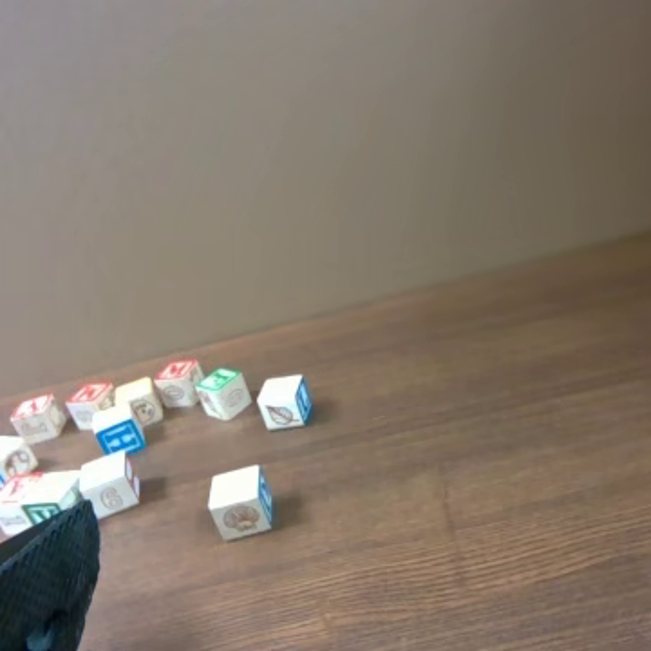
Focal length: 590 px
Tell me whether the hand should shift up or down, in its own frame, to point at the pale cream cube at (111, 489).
Down
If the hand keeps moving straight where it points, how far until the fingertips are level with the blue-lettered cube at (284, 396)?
Around 30.9 cm
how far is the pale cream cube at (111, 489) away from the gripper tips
Around 36.2 cm
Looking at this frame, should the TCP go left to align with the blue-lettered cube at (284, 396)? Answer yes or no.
Yes
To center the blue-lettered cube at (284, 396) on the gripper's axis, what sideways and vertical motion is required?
7.5 cm to the left, 16.4 cm down
